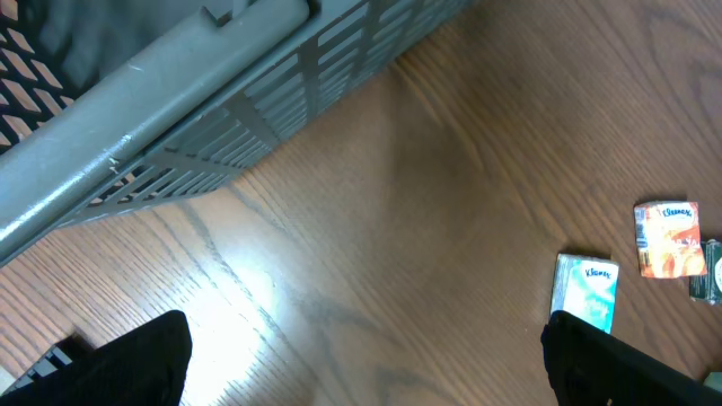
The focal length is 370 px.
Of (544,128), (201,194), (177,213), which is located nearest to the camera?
(201,194)

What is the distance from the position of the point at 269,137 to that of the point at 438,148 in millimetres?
174

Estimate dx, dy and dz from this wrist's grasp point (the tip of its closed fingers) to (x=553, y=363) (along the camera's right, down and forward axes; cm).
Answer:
(4.7, 0.5, -0.7)

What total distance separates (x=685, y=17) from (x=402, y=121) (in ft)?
1.09

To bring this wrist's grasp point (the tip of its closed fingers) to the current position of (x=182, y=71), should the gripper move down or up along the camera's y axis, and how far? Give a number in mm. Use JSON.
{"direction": "up", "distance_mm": 73}

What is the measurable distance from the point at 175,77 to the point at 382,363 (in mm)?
323

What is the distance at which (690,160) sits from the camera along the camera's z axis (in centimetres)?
38.9

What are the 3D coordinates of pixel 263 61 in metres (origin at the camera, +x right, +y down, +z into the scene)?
(-0.034, -0.049, 0.124)

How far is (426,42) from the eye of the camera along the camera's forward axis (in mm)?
363

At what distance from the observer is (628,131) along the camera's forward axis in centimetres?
38.3

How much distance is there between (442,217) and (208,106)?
276 mm

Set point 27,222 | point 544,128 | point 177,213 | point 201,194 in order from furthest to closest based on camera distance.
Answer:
1. point 544,128
2. point 177,213
3. point 201,194
4. point 27,222

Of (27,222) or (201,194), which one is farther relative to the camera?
(201,194)

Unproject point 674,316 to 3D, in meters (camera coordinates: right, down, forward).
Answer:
(0.329, 0.119, 0.384)

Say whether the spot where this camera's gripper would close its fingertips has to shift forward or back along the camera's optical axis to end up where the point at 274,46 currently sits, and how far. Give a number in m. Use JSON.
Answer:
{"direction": "forward", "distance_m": 0.027}

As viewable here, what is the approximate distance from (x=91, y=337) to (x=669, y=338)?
1.886 feet

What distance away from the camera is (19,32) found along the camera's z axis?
31.7 cm

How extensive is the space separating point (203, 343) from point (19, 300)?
0.544 feet

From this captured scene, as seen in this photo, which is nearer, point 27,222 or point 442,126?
point 27,222

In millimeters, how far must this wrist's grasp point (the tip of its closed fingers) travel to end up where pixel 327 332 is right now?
273

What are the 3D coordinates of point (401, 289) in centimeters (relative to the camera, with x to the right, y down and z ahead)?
(3.6, 8.3, 35.8)

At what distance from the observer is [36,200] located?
0.10 metres

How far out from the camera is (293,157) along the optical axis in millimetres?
350

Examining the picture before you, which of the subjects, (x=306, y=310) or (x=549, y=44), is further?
(x=549, y=44)

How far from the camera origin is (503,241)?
36.8cm

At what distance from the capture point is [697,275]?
37.7 cm

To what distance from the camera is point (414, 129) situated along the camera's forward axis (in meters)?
0.36
